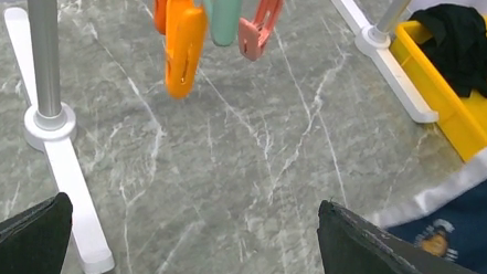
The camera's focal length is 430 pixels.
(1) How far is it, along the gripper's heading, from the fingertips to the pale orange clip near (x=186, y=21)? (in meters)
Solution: That'd be 0.111 meters.
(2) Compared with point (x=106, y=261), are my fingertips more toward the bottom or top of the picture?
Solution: The fingertips are nearer the top of the picture than point (x=106, y=261).
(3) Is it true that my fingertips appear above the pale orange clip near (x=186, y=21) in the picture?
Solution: No.
